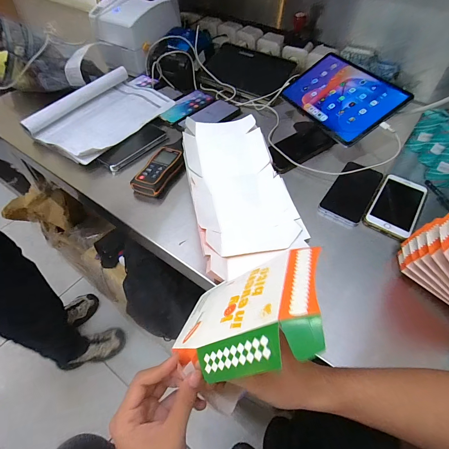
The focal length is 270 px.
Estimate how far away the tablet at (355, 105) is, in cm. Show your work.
Endpoints: (281, 93), (413, 99)
Physical span: about 29.6 cm
Span in pixels = sqrt((413 - 281)^2 + (99 - 93)^2) = 132 px
Depth = focal length * physical span / span in pixels = 270 * 29.6 / 132 = 60.5 cm
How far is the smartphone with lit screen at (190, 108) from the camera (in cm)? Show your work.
Endpoints: (162, 120), (208, 94)
Physical span: about 13.9 cm
Span in pixels = sqrt((208 - 162)^2 + (120 - 94)^2) = 53 px
Depth = focal length * physical span / span in pixels = 270 * 13.9 / 53 = 70.8 cm
